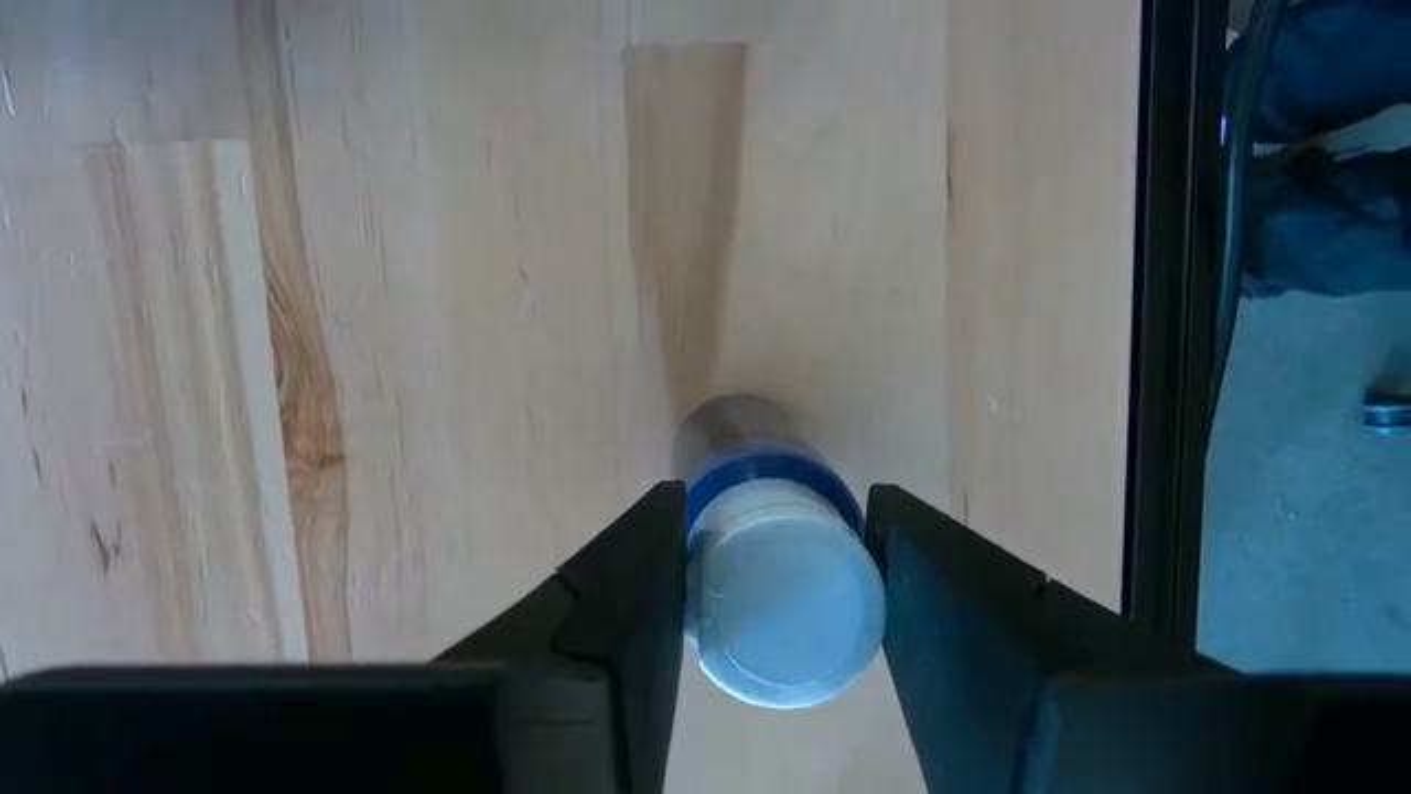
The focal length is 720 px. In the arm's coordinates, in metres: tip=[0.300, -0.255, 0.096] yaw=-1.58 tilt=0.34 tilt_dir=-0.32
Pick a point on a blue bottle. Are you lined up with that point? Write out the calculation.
Blue bottle: at (770, 596)
Spot straight below the gripper: (776, 527)
Gap right in the image ≈ -0.004 m
Gap up in the image ≈ -0.006 m
Image right, in the arm's axes = (cos(yaw), sin(yaw)) = (cos(-1.58), sin(-1.58)) = (-0.009, -1.000)
Image up, in the arm's axes = (-sin(yaw), cos(yaw)) = (1.000, -0.009)
Move = gap right × image right + gap up × image up = -0.004 × (-0.009, -1.000) + (-0.006) × (1.000, -0.009) = (-0.006, 0.004) m
Goal = tip + move = (0.300, -0.255) + (-0.006, 0.004) = (0.294, -0.251) m
Distance to move = √((-0.006)² + 0.004²) = 0.007 m
Lined up (within 0.02 m)? 0.007 < 0.02, so yes
